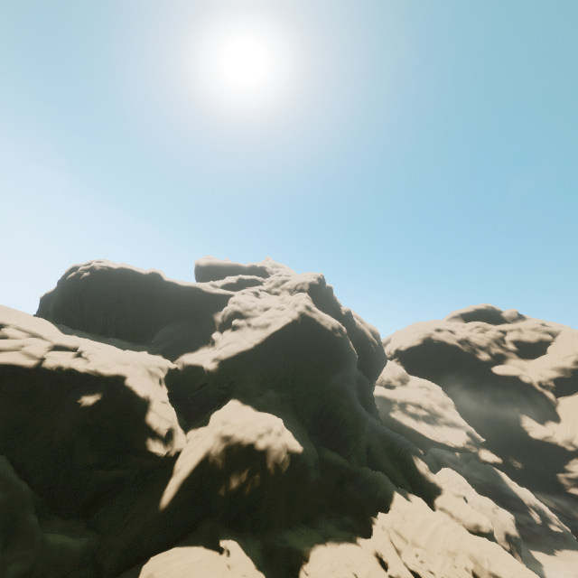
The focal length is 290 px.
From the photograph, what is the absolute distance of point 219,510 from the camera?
21.9 m

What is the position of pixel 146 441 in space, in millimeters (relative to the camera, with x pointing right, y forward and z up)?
(-10982, 22312, -11749)

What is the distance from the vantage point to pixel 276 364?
38.9 m

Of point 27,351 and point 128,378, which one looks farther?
point 27,351

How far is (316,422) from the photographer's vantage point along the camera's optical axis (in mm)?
37219

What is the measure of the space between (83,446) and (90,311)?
27662 millimetres

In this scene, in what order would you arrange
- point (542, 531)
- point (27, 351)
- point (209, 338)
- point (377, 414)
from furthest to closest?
point (542, 531)
point (377, 414)
point (209, 338)
point (27, 351)

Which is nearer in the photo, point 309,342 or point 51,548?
point 51,548

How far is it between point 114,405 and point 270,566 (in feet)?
53.7

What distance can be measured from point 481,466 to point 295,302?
74490 mm

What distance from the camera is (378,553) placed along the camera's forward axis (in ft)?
70.0

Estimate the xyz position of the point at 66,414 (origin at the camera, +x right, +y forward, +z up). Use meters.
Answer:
(-18.75, 24.34, -10.61)

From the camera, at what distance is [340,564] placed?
20.4 metres

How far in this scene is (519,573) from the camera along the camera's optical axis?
88.9 ft

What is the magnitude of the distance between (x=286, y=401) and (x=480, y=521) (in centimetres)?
2904

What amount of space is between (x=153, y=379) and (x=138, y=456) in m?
7.25

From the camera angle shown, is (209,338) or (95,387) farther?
(209,338)

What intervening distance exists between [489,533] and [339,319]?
37291 mm

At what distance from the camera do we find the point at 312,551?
21281mm

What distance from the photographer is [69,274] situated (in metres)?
48.8

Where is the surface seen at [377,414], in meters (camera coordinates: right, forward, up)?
(18.32, 59.53, -25.77)

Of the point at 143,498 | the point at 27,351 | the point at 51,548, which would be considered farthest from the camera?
the point at 27,351

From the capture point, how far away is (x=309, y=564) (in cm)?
2033
